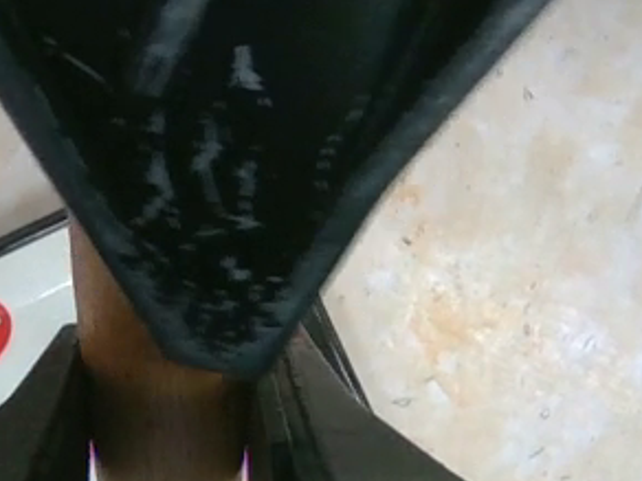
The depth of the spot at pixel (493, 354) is 32.4 cm.
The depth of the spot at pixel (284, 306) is 9.6 cm.
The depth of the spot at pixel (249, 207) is 8.6 cm.
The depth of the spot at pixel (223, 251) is 8.9 cm.
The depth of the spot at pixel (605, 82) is 31.6 cm.
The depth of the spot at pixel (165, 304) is 9.4 cm.
